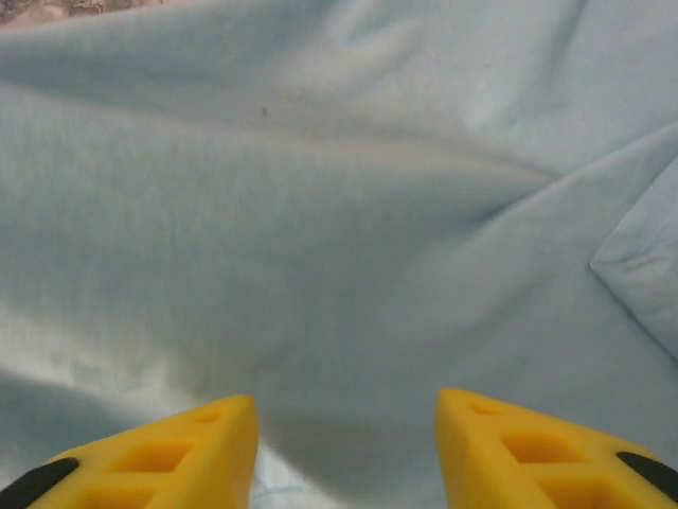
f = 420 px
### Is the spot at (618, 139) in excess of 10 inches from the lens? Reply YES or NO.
NO

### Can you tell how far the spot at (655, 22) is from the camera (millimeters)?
Approximately 205 millimeters.

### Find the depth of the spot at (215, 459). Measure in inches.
Close to 2.7 inches.

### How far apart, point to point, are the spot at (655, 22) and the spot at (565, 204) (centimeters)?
I'd say 11.5 centimeters.

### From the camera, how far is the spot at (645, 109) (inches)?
I'd estimate 7.5 inches.

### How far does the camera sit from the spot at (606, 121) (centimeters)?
19.4 centimeters from the camera.

